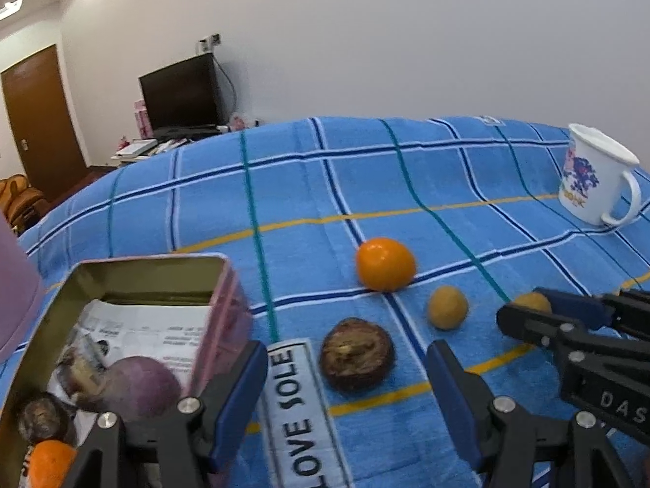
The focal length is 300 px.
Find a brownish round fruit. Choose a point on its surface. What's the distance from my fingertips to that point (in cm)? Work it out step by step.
Where the fingertips would meet: pixel (345, 347), depth ≈ 13.1 cm
Brownish round fruit: pixel (358, 353), depth ≈ 14.4 cm
Ahead = object depth − fingertip depth = 14.4 − 13.1 = 1.3 cm
Right of the fingertips ≈ 0.6 cm
Down from the fingertips ≈ 0.7 cm
Total distance = √(ahead² + right² + down²) = √(1.3² + 0.6² + 0.7²) = 1.6 cm
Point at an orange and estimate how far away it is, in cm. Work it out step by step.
Pixel: (385, 262)
Edge pixels: (356, 264), (415, 264)
Apparent size = 415 − 356 = 59 px
Actual size ≈ 4.0 cm
Depth = focal length × actual size ÷ apparent size = 300 × 4.0 ÷ 59 = 20.3 cm
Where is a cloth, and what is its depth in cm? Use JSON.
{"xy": [328, 184], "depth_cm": 27.5}
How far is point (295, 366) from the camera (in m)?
0.159
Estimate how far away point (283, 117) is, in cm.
138.3
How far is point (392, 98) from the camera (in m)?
1.119
